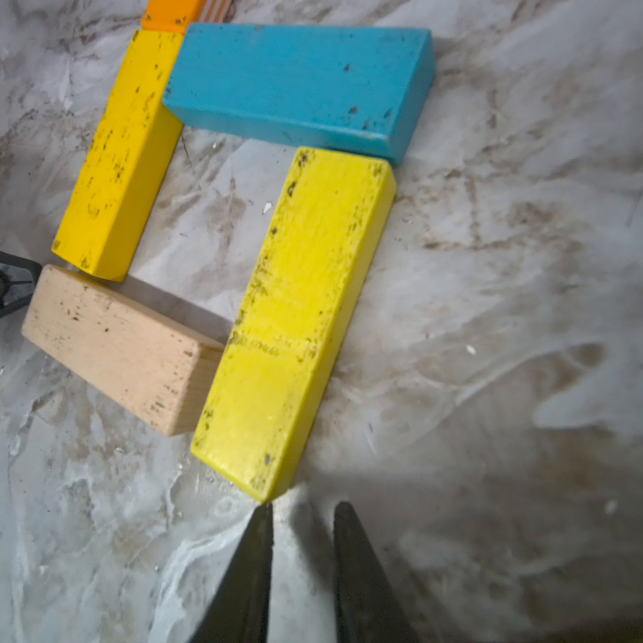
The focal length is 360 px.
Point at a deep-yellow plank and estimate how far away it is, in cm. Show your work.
Position in the image: (117, 156)
Edge pixels: (93, 138), (167, 166)
Apparent span = sqrt((167 - 93)^2 + (166 - 138)^2) = 79 px
True span: about 3.1 cm
Distance from the camera = focal length * true span / apparent span = 360 * 3.1 / 79 = 14.1 cm
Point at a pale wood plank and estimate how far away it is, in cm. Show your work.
Position in the image: (120, 345)
Edge pixels: (98, 390), (140, 304)
Apparent span = sqrt((140 - 98)^2 + (390 - 304)^2) = 96 px
True span: about 3.1 cm
Distance from the camera = focal length * true span / apparent span = 360 * 3.1 / 96 = 11.6 cm
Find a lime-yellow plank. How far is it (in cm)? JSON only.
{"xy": [298, 316], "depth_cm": 9.6}
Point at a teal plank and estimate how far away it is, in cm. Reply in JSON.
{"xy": [298, 84], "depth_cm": 10.6}
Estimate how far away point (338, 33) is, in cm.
10.3
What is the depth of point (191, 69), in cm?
12.6
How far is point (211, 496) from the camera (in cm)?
11.6
